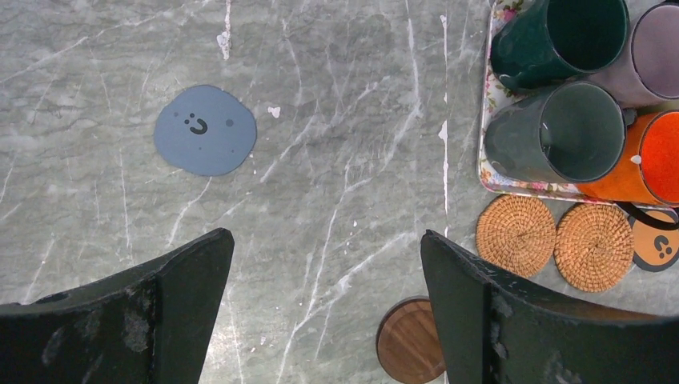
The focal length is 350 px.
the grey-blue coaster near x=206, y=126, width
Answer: 8.6 centimeters
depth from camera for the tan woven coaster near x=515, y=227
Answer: 38.2 centimeters
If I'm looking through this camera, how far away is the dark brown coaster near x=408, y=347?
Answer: 36.0 centimeters
